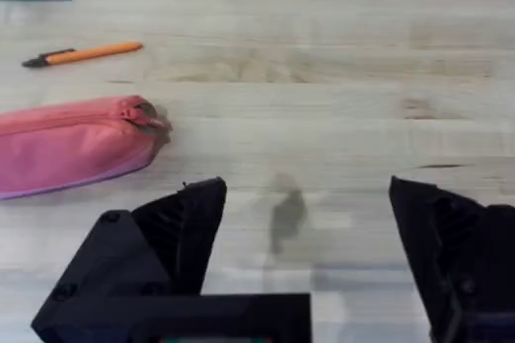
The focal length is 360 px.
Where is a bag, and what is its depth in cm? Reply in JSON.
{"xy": [65, 145], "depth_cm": 36.5}
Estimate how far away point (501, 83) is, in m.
0.450
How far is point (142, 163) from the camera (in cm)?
42.2
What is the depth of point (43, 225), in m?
0.424
